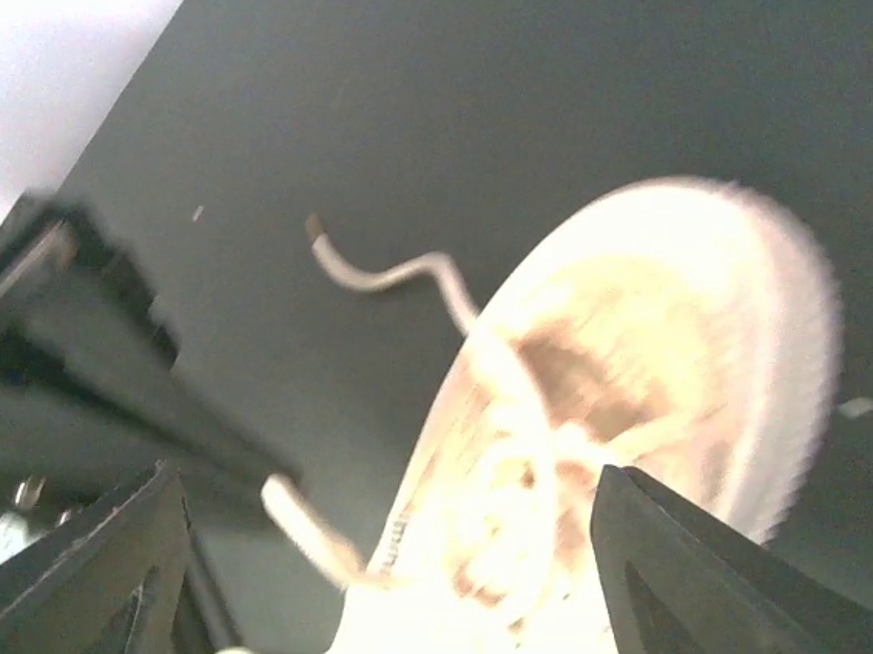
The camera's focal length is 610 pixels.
What about the blurred sneaker @ [657, 364], within 120 millimetres of the jaw tips?
=> Yes.
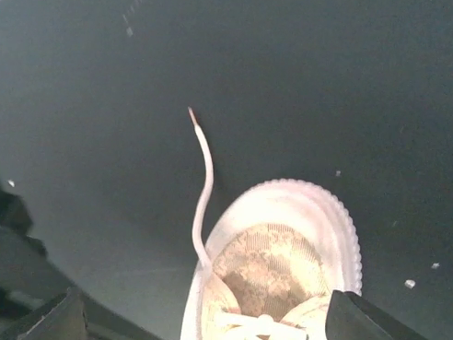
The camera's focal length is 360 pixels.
What about the shoe @ [273, 266], within 60 millimetres of the jaw tips?
=> No.
